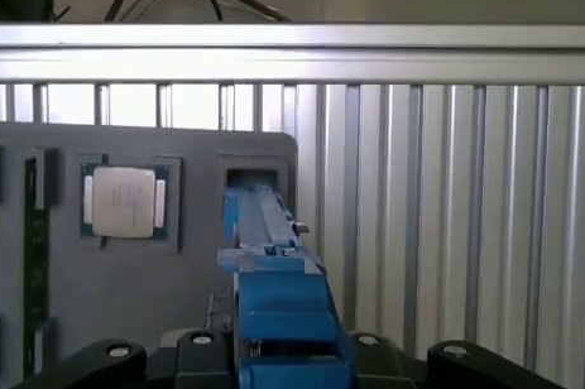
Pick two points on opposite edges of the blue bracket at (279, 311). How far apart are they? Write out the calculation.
Actual size ≈ 2.2 cm
Endpoints: (237, 318), (332, 303)
Size in the image = sqrt((332 - 237)^2 + (318 - 303)^2) = 96 px
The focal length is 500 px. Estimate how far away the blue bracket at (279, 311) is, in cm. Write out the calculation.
Depth = focal length * actual size / size in the image = 500 * 2.2 / 96 = 11.5 cm
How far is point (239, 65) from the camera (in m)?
0.314
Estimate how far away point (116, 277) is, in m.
0.311
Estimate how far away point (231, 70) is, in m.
0.314
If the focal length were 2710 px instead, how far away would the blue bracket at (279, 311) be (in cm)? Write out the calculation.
Depth = focal length * actual size / size in the image = 2710 * 2.2 / 96 = 62.1 cm
